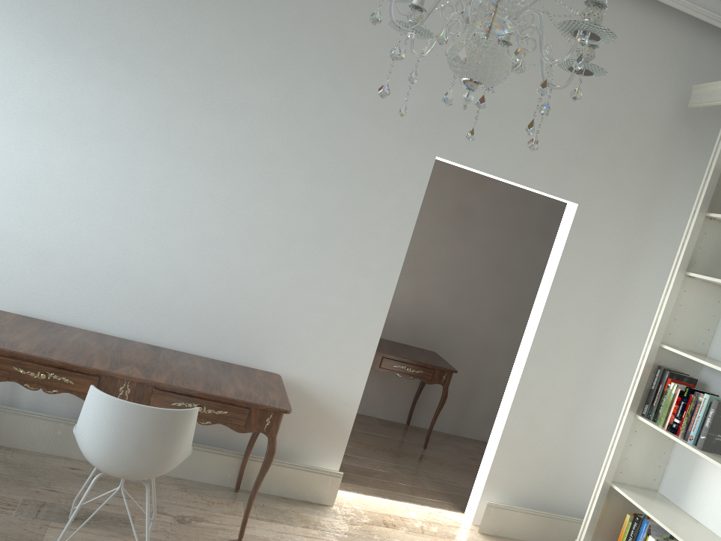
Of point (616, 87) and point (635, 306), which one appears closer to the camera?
point (616, 87)

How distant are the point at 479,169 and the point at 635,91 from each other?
1.03m

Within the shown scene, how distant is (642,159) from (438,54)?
4.48 ft

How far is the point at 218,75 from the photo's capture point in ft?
10.8

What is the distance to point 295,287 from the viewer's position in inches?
139

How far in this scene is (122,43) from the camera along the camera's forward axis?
3163 millimetres

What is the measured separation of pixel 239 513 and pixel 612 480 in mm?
2040

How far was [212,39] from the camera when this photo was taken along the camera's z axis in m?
3.25

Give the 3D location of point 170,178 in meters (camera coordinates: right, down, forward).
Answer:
(-0.94, -0.46, 3.31)

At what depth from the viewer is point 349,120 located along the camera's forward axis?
3451 millimetres

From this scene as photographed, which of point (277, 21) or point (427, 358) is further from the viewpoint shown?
point (427, 358)

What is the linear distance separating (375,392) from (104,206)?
2.91m

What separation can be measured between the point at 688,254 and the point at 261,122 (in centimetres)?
235

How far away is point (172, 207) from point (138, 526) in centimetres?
150

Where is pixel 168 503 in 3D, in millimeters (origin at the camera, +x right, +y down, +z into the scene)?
(-921, 1117, 3182)

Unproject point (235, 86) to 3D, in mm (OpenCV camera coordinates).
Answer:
(-623, -914, 3304)

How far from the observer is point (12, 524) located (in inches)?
105

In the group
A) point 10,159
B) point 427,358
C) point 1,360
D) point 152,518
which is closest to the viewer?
point 1,360

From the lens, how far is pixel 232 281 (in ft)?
11.3

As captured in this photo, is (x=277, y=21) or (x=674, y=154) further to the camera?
(x=674, y=154)

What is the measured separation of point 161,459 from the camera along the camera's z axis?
249 centimetres

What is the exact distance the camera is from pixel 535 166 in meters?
3.71

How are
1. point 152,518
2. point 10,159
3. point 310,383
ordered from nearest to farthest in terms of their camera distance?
point 152,518 < point 10,159 < point 310,383
